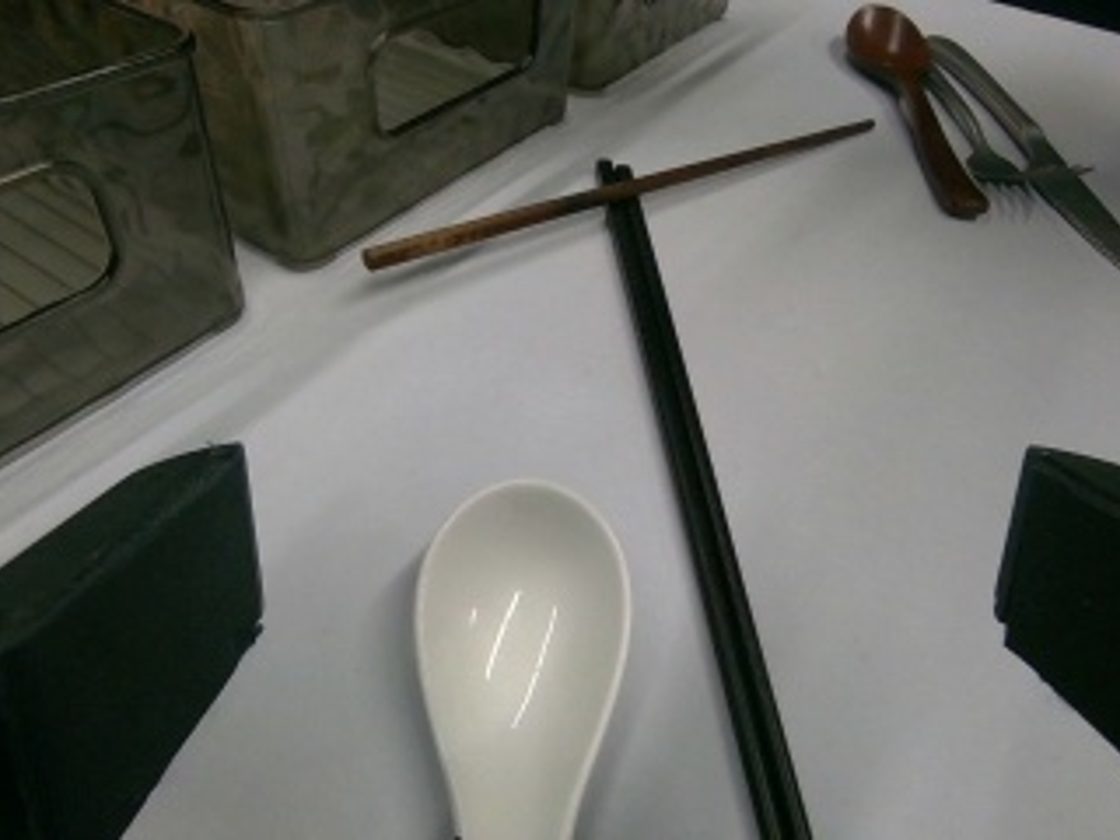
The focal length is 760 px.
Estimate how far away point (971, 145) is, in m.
0.34
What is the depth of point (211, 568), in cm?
7.3
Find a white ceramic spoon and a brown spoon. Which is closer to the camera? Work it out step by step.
White ceramic spoon: pixel (519, 631), depth ≈ 14.8 cm
Brown spoon: pixel (915, 89), depth ≈ 35.5 cm
Comparison: 14.8 < 35.5
Closer: white ceramic spoon
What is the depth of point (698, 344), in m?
0.23
